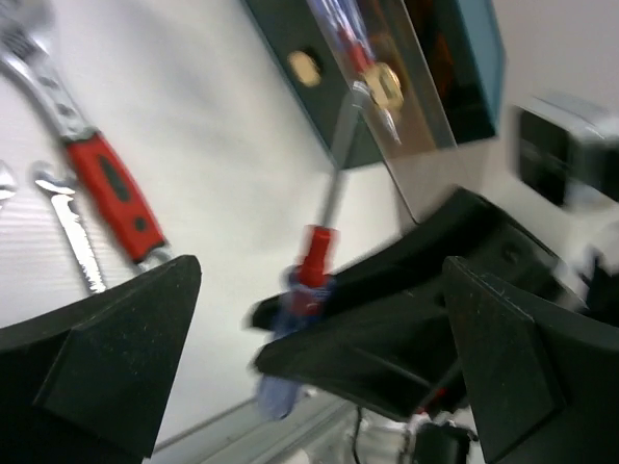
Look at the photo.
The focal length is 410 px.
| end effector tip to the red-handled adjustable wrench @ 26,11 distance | 0.285 meters. |
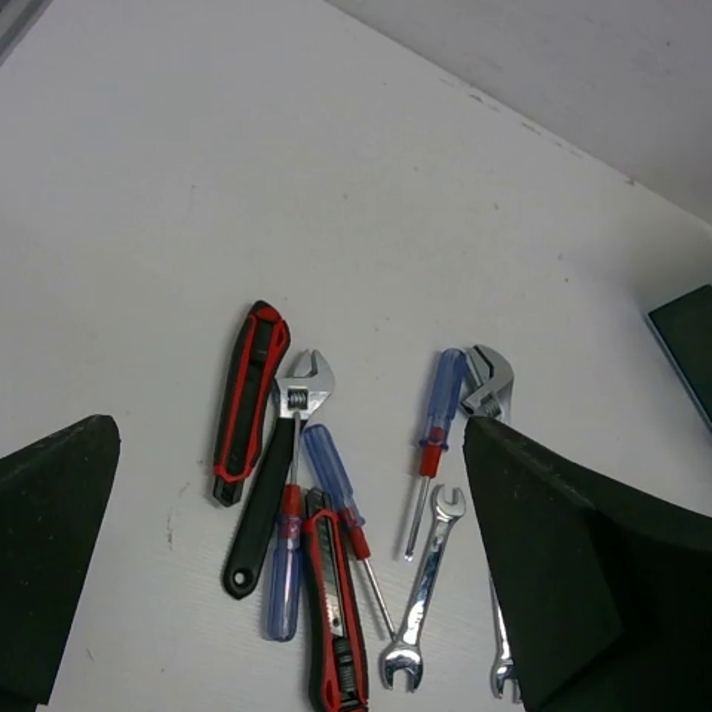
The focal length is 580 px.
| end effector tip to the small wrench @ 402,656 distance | 0.328 meters. |
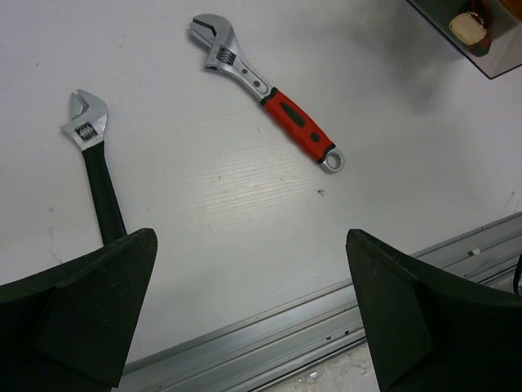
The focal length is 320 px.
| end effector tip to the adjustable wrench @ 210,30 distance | 0.313 meters. |
